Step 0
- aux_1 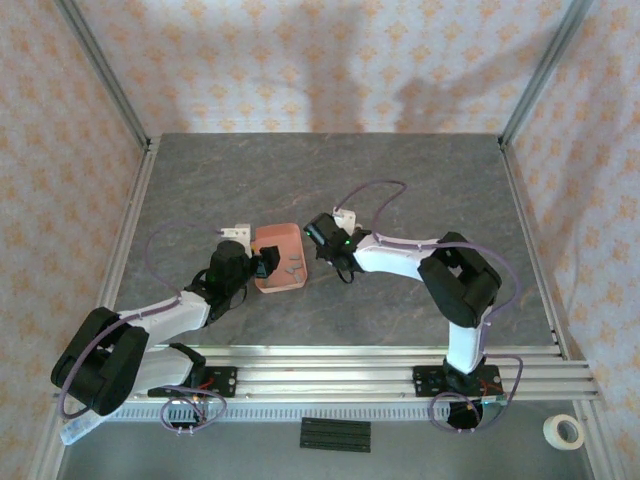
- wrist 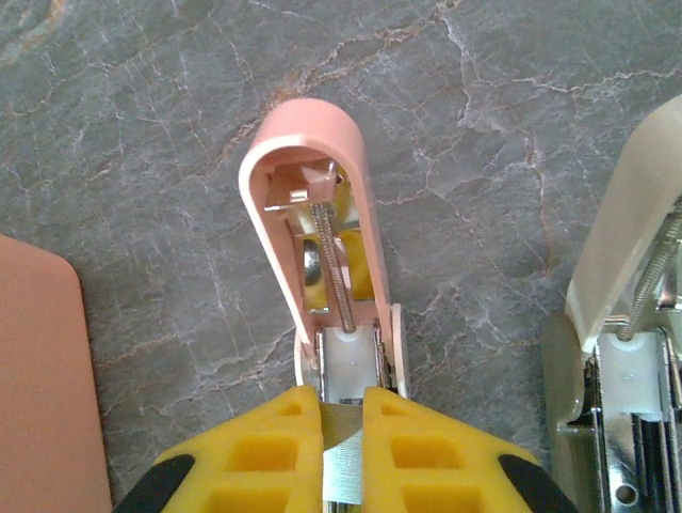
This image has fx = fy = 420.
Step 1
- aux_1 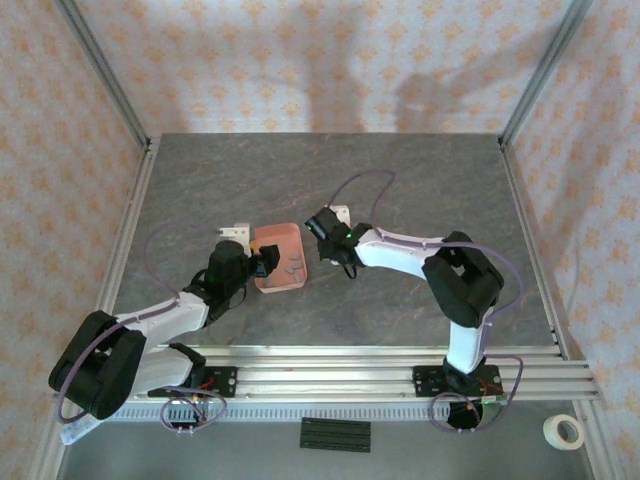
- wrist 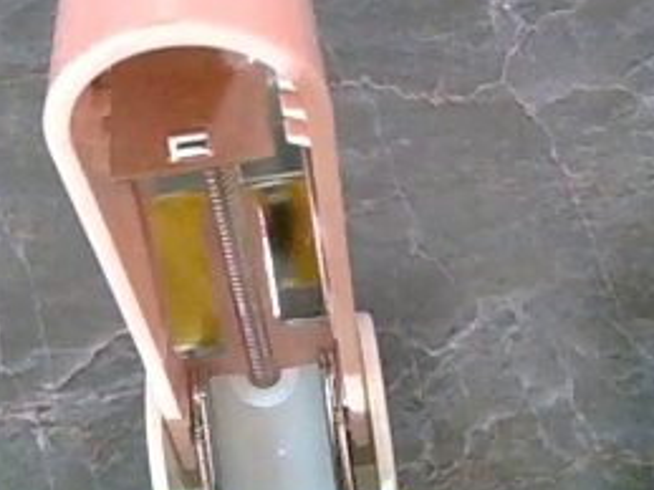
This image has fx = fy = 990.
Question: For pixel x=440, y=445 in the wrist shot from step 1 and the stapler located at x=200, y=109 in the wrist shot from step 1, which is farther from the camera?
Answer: pixel x=440, y=445 in the wrist shot from step 1

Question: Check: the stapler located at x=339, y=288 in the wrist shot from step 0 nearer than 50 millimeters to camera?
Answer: no

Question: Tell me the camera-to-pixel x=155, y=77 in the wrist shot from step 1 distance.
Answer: 76 millimeters

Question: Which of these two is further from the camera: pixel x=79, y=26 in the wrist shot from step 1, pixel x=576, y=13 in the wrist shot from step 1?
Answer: pixel x=576, y=13 in the wrist shot from step 1

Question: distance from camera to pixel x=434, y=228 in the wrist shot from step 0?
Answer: 128 millimeters

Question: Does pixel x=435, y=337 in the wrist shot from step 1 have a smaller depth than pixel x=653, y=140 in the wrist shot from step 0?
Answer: no

